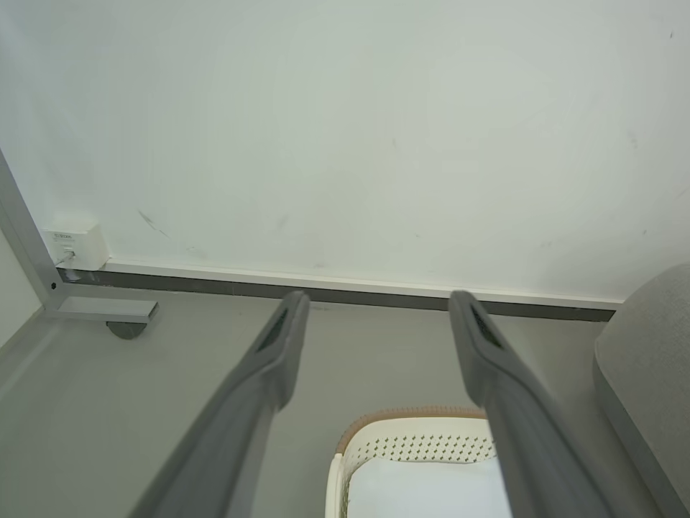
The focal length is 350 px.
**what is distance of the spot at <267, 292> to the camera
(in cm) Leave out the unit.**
81.8

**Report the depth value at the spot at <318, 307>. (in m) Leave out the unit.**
0.816

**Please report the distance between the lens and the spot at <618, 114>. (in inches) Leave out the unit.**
22.4

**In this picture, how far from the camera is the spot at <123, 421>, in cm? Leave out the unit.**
56.7

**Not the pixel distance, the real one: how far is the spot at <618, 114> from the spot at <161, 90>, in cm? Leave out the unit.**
77.4

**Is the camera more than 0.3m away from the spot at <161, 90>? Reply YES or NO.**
YES

